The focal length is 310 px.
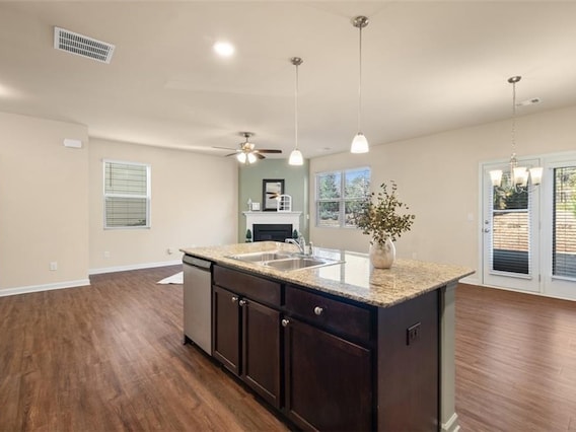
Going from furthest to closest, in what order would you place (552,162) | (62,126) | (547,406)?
(62,126) → (552,162) → (547,406)

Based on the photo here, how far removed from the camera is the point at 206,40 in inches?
102

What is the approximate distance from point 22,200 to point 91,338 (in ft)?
9.57

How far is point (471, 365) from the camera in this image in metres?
2.47

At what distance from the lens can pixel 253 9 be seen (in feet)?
7.17

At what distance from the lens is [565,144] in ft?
13.5

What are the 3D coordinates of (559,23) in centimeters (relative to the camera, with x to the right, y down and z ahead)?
(209, -148, 227)

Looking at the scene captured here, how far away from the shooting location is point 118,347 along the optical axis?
295cm

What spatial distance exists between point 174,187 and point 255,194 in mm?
1944

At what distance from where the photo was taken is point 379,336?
133cm

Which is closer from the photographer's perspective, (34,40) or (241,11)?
(241,11)

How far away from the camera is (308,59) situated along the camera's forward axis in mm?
2858

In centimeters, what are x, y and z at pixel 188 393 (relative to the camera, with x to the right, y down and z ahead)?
(-70, 126, 219)

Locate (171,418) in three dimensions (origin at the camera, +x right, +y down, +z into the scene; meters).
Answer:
(-0.72, 1.26, 1.94)

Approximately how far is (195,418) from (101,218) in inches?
218

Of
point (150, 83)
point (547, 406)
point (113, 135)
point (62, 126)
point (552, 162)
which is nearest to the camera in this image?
point (547, 406)

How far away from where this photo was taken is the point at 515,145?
4.58 meters

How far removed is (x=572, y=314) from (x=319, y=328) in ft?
12.6

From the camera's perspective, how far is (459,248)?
17.2ft

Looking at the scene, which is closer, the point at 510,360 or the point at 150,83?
the point at 510,360

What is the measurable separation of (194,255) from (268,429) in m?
1.53

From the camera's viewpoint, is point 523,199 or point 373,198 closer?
point 523,199

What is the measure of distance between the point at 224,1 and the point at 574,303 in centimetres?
537
